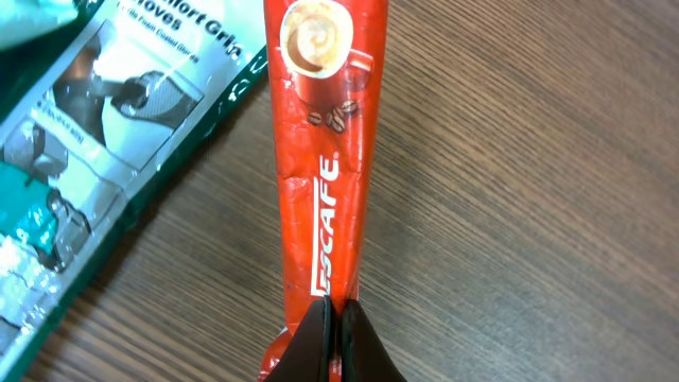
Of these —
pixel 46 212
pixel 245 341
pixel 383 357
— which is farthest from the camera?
pixel 245 341

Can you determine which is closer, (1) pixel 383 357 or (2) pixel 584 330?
(1) pixel 383 357

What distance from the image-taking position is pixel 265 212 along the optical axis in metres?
0.15

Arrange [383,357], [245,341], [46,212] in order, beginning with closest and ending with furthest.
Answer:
[383,357], [46,212], [245,341]

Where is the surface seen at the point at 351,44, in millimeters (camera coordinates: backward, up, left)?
(-80, 34, -4)

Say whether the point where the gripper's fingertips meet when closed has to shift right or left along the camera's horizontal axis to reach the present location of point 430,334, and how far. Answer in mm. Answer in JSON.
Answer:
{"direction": "right", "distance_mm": 43}

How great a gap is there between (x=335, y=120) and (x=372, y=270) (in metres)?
0.09

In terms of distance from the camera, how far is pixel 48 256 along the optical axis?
0.13 m

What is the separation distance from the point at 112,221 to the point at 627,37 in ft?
0.81

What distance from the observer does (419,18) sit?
156 millimetres

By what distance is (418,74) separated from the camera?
0.511ft

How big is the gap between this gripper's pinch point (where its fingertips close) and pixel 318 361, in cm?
3.4

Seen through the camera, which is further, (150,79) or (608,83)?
(608,83)

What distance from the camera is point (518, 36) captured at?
0.16 m

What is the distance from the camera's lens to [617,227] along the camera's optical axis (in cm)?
16.4

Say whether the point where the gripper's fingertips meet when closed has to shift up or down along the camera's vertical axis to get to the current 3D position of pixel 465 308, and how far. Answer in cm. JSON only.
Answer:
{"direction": "down", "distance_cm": 1.9}

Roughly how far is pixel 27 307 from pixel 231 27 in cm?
13.1

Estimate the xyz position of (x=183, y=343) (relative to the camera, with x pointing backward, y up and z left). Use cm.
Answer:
(-14.6, -6.5, 6.5)

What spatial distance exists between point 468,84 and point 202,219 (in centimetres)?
13.4

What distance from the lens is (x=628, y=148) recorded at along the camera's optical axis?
16.5cm

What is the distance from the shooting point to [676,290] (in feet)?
0.54

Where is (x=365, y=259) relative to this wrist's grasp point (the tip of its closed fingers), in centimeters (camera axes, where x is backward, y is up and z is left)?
(-5.8, 0.4, -1.3)

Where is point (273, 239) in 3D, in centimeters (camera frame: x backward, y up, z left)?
(-14.9, -2.1, 2.7)

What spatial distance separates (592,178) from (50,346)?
25.1cm

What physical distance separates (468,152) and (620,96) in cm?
8.2

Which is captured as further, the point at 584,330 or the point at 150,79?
the point at 584,330

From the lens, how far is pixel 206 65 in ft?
0.44
